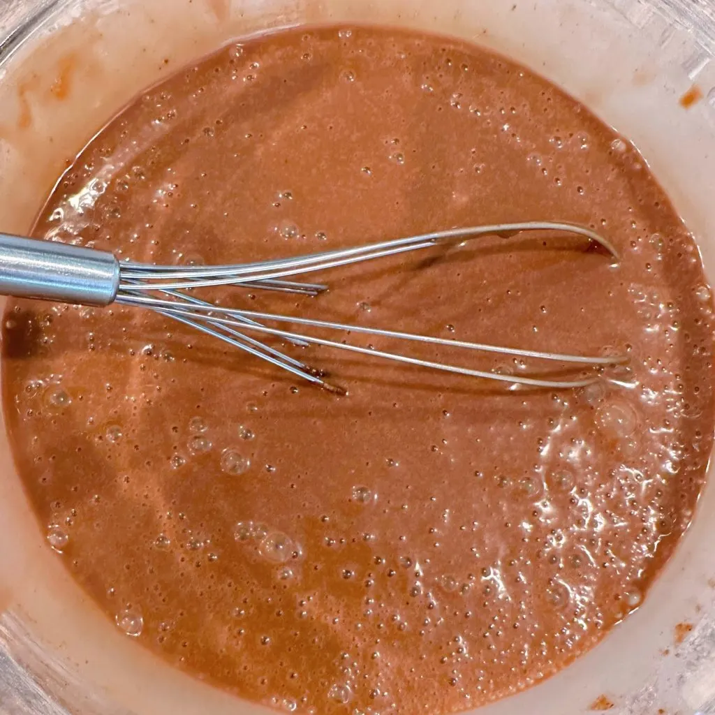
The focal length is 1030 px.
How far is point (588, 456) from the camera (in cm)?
27.7
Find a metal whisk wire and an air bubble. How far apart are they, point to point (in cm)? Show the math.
Metal whisk wire: at (323, 261), depth: about 26.1 cm
Air bubble: at (617, 419), depth: about 27.8 cm
Offset across the image: about 8.9 cm
Depth offset = 27.8 - 26.1 = 1.7 cm
Distance = sqrt(offset across the image^2 + depth offset^2) = sqrt(8.9^2 + 1.7^2) = 9.1 cm
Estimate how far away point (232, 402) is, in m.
0.278
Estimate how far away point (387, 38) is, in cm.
28.8
